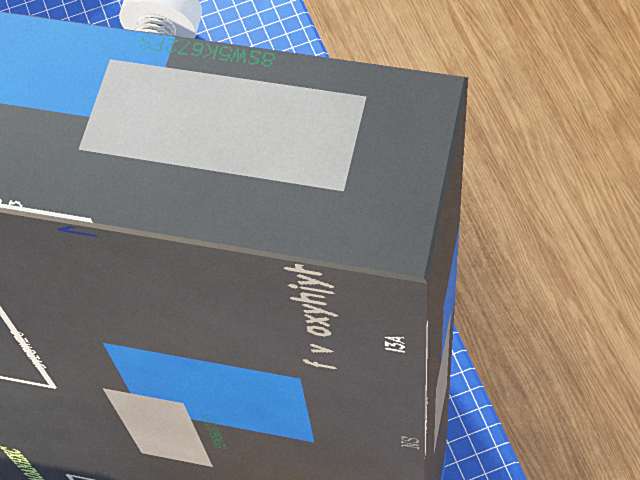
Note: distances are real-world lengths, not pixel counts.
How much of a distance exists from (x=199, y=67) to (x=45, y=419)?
165 mm

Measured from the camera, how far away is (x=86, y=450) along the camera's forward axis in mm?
430

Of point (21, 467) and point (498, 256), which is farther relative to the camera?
point (498, 256)

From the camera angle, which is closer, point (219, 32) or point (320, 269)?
point (320, 269)

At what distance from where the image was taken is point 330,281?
26.8 cm

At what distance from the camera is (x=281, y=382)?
1.081ft

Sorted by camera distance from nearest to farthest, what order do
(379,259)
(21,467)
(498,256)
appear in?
(379,259), (21,467), (498,256)

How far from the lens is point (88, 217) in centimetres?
27.0

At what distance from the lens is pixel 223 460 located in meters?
0.405

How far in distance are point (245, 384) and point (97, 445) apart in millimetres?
104

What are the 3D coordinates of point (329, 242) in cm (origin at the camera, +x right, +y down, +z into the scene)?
(0.2, 0.1, 26.4)

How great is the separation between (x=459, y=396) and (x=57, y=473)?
0.579ft

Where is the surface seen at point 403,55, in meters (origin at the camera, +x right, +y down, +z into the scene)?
(0.098, -0.217, 1.519)

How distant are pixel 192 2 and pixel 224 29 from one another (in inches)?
1.20

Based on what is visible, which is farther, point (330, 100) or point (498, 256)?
point (498, 256)

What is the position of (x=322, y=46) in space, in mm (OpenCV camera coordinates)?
(1, -96, 641)

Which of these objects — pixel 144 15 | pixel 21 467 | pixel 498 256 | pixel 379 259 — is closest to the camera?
pixel 379 259

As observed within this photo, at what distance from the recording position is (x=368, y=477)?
0.387m

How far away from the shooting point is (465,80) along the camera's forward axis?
280 millimetres

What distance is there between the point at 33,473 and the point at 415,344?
23.4 cm

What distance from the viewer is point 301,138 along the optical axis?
0.905 ft

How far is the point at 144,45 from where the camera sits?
290mm

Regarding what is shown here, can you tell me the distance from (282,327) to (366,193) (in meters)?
0.045
